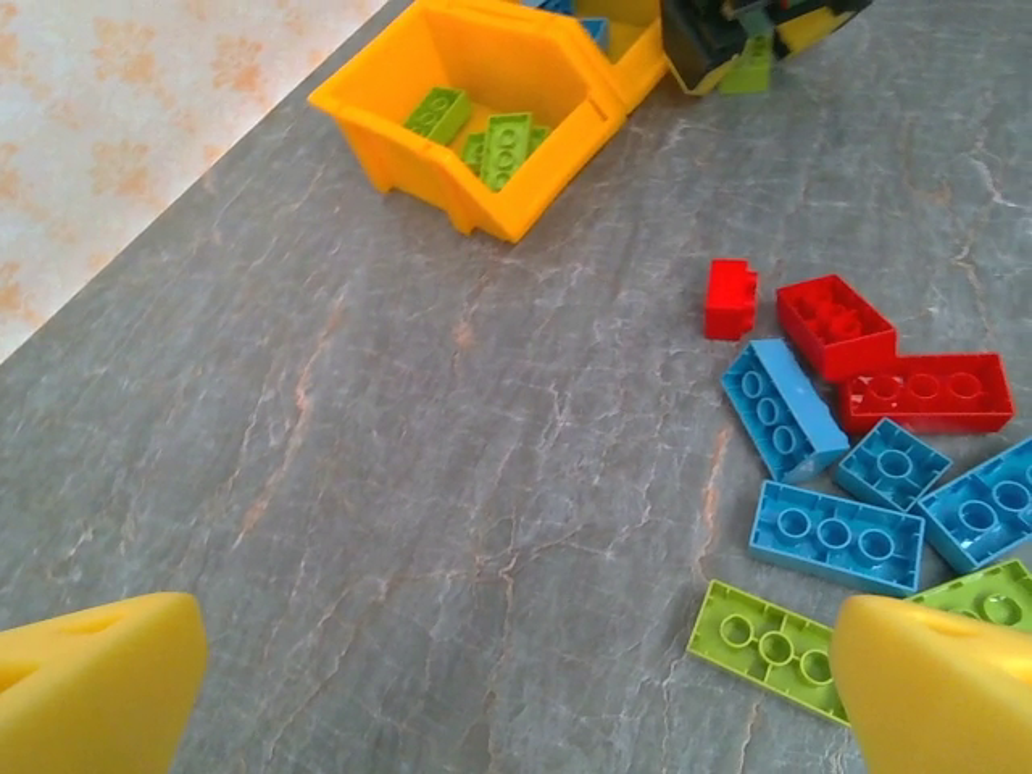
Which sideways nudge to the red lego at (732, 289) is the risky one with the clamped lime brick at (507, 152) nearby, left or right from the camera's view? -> left
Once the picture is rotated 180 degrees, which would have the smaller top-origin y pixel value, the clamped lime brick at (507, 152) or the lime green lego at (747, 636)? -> the lime green lego
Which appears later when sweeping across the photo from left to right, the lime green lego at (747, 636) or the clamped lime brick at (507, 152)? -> the lime green lego
